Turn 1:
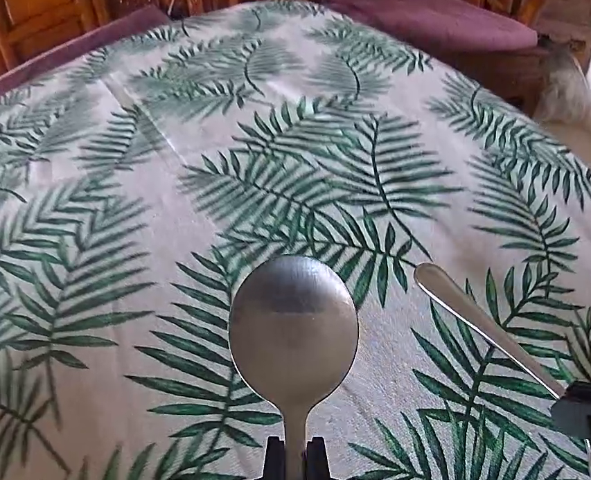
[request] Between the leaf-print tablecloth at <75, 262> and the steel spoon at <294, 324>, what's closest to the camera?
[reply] the steel spoon
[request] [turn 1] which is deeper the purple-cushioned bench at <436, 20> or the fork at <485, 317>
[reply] the purple-cushioned bench
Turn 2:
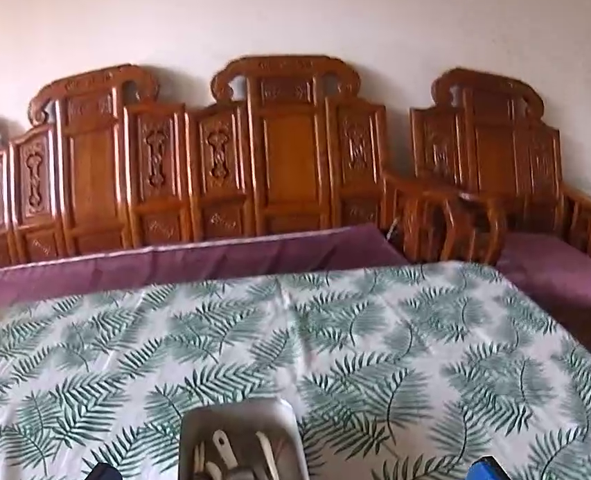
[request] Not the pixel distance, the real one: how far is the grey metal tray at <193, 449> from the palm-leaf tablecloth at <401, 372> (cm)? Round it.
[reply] 31 centimetres
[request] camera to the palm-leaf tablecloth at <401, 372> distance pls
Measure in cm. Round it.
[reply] 56 centimetres
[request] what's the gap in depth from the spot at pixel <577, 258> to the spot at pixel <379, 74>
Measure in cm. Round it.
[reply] 22 centimetres
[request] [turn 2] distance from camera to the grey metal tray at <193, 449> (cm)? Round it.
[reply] 41 centimetres
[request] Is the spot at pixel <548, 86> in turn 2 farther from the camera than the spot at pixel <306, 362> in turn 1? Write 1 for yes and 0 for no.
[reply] 1
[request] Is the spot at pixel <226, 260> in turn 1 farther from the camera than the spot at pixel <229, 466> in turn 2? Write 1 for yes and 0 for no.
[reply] 0
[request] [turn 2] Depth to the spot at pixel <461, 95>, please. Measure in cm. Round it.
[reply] 152 centimetres
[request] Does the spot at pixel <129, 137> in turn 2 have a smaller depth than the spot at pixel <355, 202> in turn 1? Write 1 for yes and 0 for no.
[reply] 0
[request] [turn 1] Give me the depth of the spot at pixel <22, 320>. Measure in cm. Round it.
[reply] 20 centimetres
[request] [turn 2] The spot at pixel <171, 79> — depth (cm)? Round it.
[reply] 144 centimetres
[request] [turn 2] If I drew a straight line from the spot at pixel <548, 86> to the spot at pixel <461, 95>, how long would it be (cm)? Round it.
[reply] 48 centimetres
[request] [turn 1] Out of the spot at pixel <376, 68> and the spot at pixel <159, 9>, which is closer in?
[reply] the spot at pixel <376, 68>
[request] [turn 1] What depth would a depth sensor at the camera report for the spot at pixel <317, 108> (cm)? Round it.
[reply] 33 centimetres
